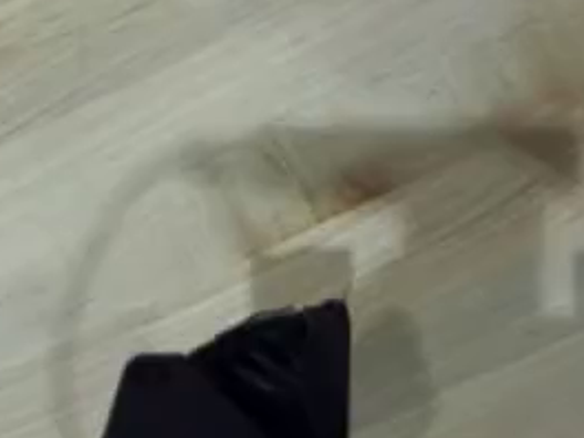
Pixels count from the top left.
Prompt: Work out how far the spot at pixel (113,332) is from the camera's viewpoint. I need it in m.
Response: 0.362 m.

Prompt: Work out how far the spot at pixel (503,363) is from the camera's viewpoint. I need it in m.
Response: 0.350 m.

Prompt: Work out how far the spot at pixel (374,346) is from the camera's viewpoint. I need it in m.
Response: 0.354 m.

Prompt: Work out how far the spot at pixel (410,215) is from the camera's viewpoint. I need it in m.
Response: 0.354 m.

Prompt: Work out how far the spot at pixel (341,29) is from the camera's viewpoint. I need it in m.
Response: 0.357 m.

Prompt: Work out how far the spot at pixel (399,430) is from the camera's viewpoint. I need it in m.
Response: 0.353 m.

